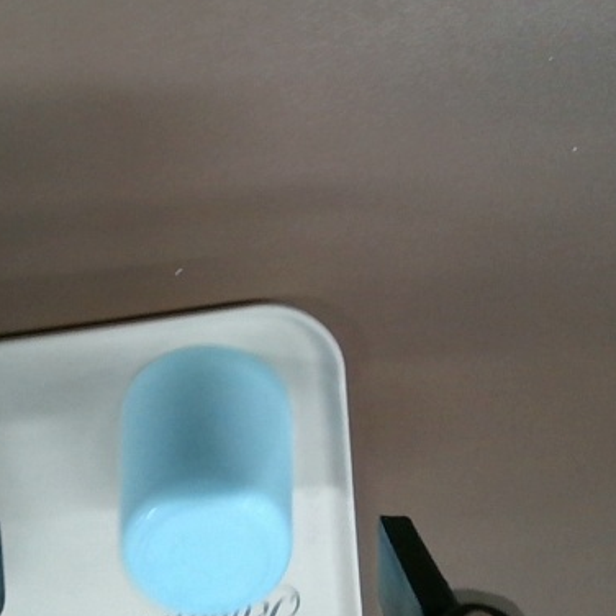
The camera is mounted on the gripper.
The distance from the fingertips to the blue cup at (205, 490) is 24 millimetres.
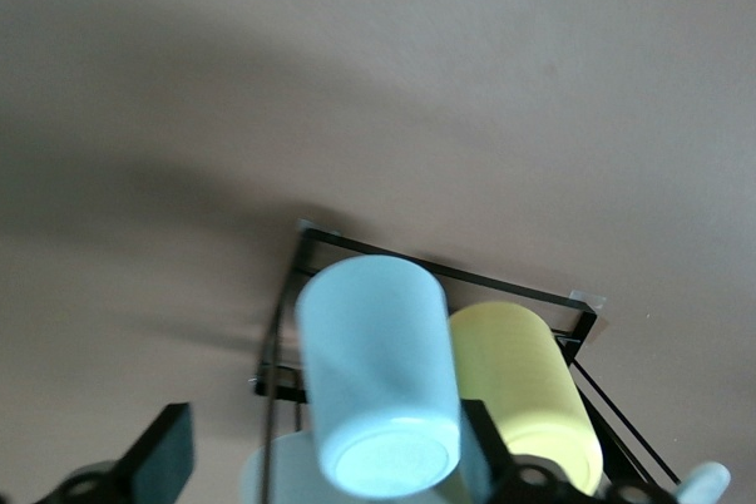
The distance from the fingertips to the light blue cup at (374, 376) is 32 millimetres.
